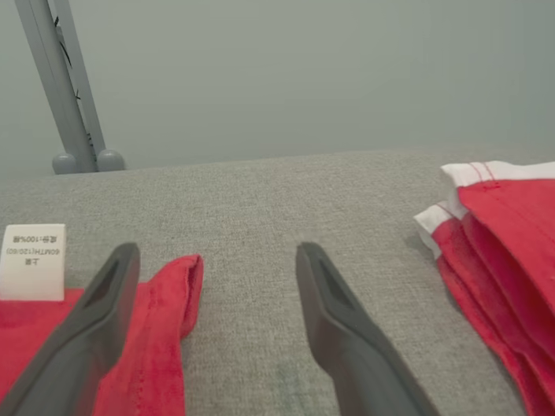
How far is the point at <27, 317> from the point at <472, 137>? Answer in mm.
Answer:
Approximately 685 mm
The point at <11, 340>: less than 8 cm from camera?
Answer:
Nope
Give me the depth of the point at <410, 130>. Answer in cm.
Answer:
Approximately 64.9 cm
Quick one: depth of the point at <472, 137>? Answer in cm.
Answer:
Approximately 67.3 cm
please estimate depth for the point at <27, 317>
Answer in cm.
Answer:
Approximately 13.6 cm
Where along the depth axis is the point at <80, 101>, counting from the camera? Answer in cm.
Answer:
Approximately 53.4 cm
